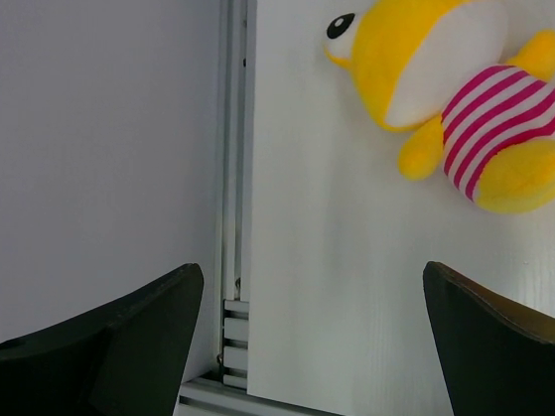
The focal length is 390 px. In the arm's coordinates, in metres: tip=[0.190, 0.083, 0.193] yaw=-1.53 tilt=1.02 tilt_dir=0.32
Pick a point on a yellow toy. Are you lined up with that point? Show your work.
Yellow toy: pixel (512, 140)
Where the gripper would land, going straight down: (407, 263)
Offset right in the image ≈ 0.076 m
Offset up in the image ≈ 0.072 m
Image right, in the arm's axes = (cos(yaw), sin(yaw)) = (cos(-1.53), sin(-1.53)) = (0.041, -0.999)
Image up, in the arm's axes = (-sin(yaw), cos(yaw)) = (0.999, 0.041)
Move = offset right × image right + offset up × image up = 0.076 × (0.041, -0.999) + 0.072 × (0.999, 0.041) = (0.075, -0.073) m
New position = tip + move = (0.190, 0.083) + (0.075, -0.073) = (0.265, 0.010) m
Distance to move = √(0.075² + (-0.073)²) = 0.105 m
Lined up (within 0.02 m)? 0.105 ≥ 0.02, so no
